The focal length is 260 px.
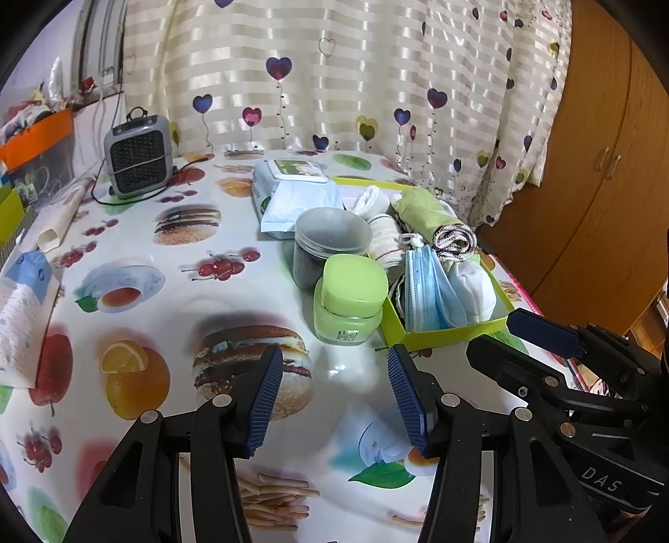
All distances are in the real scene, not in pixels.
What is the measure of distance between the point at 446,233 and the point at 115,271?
1.151ft

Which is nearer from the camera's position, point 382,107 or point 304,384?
point 304,384

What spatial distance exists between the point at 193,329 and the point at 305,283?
0.363 feet

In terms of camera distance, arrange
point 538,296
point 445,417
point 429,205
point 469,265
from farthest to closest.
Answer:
point 538,296 → point 429,205 → point 469,265 → point 445,417

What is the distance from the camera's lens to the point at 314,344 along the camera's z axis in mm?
208

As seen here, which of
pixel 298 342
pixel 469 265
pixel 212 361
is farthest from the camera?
pixel 469 265

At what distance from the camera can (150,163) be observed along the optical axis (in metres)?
0.304

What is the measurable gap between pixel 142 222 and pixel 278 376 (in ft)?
1.062

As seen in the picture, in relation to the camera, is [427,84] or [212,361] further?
[427,84]

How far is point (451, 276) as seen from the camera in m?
0.219

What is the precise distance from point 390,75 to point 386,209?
19.10 inches

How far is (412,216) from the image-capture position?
0.239 meters

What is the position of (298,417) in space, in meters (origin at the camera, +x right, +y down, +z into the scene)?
(-0.025, 0.094, 0.162)

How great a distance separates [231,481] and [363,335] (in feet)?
0.512

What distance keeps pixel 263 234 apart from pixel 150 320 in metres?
0.166

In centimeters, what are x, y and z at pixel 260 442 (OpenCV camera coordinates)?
(-2.5, 5.4, 7.3)

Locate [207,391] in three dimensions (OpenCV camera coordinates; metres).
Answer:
(-0.093, 0.079, 0.161)

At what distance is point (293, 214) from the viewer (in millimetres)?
266

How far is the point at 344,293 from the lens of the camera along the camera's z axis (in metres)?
0.172

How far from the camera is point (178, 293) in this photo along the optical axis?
0.215m

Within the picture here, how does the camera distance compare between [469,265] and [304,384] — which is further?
[469,265]

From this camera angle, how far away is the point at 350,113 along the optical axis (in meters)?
0.571

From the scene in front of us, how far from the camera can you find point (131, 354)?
161 millimetres
